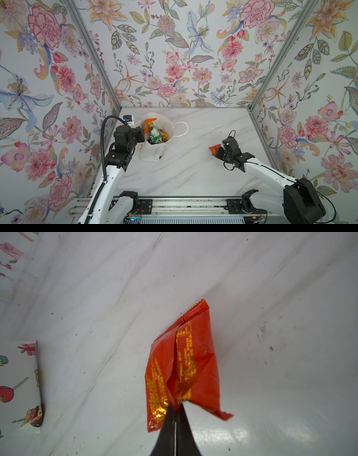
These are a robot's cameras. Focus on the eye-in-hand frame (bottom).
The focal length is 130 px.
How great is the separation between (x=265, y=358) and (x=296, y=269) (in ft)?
0.27

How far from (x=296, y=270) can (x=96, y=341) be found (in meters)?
0.28

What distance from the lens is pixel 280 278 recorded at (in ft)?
0.40

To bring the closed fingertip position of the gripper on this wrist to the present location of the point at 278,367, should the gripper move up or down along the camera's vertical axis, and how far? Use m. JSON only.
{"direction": "up", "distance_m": 0.026}

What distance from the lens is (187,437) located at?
0.207 ft

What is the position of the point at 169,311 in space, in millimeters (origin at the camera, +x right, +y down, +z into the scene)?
(-7, -34, 169)

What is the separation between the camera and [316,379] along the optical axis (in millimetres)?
108

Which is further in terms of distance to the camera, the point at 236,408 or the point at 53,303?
the point at 53,303

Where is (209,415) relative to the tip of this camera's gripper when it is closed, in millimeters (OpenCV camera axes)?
(38, 31, 47)

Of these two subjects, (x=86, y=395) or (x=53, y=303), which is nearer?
(x=86, y=395)

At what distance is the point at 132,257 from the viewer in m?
0.20

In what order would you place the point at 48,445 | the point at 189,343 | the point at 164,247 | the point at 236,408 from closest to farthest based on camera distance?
the point at 189,343 < the point at 236,408 < the point at 164,247 < the point at 48,445

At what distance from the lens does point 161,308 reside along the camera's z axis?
0.575 ft

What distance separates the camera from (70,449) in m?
0.24

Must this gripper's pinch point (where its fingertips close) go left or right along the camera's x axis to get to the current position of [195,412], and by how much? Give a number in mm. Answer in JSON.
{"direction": "right", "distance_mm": 24}

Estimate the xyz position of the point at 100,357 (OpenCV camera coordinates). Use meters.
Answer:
(-0.129, 0.030, 0.218)

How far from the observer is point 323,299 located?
11.0cm

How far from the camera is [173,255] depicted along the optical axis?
0.17m

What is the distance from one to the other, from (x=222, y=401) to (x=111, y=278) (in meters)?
0.24

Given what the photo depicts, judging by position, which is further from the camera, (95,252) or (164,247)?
(95,252)

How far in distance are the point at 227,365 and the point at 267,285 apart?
8.6 cm

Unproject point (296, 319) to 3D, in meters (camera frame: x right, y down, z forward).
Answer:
(0.113, -0.017, 0.116)

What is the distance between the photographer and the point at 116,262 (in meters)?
0.22

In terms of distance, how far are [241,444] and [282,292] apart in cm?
14.8

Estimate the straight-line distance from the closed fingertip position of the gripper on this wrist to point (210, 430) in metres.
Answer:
0.07

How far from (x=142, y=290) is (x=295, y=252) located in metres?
0.18

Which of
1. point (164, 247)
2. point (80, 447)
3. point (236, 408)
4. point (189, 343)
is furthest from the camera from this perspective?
point (80, 447)
